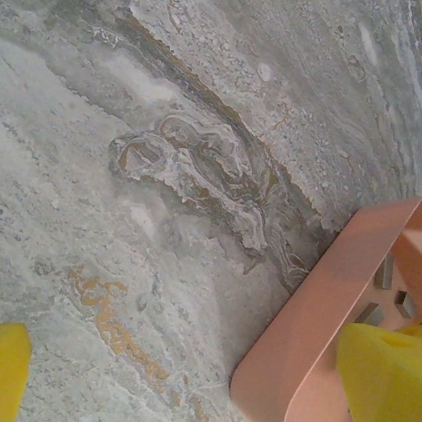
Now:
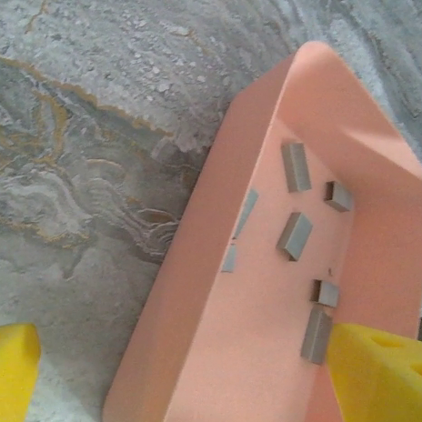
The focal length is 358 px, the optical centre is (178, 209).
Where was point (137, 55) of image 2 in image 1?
[318, 161]
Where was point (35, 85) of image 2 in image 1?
[267, 158]
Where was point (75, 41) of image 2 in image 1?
[292, 142]
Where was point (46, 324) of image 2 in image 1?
[226, 296]
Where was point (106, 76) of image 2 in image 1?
[300, 167]
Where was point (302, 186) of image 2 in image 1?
[385, 286]
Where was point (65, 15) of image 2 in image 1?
[292, 126]
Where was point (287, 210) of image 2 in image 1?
[370, 298]
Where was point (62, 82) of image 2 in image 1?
[279, 162]
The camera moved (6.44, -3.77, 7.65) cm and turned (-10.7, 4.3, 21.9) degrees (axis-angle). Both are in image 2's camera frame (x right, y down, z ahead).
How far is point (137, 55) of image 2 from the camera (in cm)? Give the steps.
Same point in image 1: (318, 161)
Lens distortion: small
Corrected for the turn = (318, 161) rotated by (10.7, -4.3, -21.9) degrees = (254, 48)
Shift in x = 254 - 137 = 117 px
Pixels from centre = 254 - 178 = 76 px
Depth = (focal length * move right - pixels from centre * move ahead) / shift = (358 * 6.44 - 76 * 7.65) / 117 = (2305.52 - 581.4) / 117 = 1724.12 / 117 = 14.7 cm
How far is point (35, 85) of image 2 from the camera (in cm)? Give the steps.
Same point in image 1: (267, 158)
Lens distortion: small
Corrected for the turn = (267, 158) rotated by (10.7, -4.3, -21.9) degrees = (204, 64)
Shift in x = 204 - 35 = 169 px
Pixels from centre = 204 - 178 = 26 px
Depth = (focal length * move right - pixels from centre * move ahead) / shift = (358 * 6.44 - 26 * 7.65) / 169 = (2305.52 - 198.9) / 169 = 2106.62 / 169 = 12.5 cm
